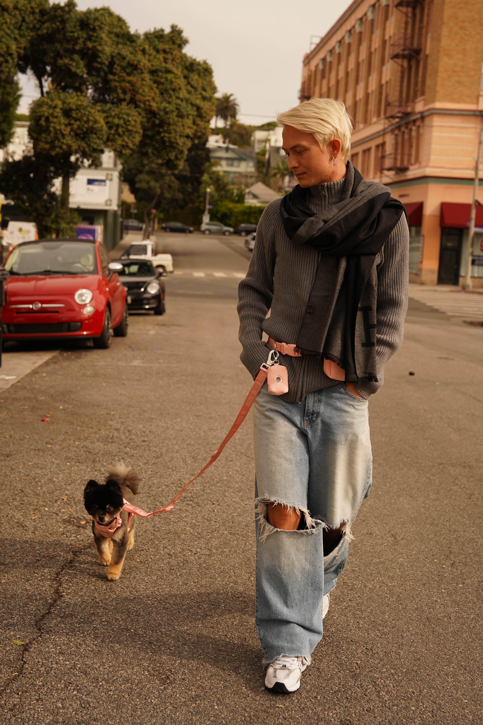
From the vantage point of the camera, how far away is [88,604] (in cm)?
354

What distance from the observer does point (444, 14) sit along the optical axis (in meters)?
40.1

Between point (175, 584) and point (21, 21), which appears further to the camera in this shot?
point (21, 21)

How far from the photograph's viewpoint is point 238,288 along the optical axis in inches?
122

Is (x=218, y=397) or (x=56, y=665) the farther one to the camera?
(x=218, y=397)

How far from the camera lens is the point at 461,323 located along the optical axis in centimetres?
2431

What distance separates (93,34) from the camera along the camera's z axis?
29078 millimetres

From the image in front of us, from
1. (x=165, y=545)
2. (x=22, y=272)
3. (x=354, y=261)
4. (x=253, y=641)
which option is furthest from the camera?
(x=22, y=272)

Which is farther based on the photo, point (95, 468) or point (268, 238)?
point (95, 468)

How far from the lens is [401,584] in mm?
3945

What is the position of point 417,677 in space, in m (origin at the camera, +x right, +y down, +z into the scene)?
(0.71, 1.27, 3.02)

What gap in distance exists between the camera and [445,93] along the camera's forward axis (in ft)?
133

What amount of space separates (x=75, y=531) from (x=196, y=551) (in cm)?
77

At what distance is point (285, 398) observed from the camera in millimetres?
2836

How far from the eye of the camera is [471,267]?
41.7 m

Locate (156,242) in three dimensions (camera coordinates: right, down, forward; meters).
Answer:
(-7.42, -10.47, 65.44)

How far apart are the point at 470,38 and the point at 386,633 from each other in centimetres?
4300

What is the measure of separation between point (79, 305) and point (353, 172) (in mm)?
8828

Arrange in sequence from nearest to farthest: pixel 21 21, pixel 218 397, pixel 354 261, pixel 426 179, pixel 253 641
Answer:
1. pixel 354 261
2. pixel 253 641
3. pixel 218 397
4. pixel 21 21
5. pixel 426 179

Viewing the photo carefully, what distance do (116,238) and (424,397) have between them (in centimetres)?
5156

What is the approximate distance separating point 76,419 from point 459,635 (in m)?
4.76

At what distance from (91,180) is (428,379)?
39.0 meters

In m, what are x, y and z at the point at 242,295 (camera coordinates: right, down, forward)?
(0.00, -0.28, 3.12)
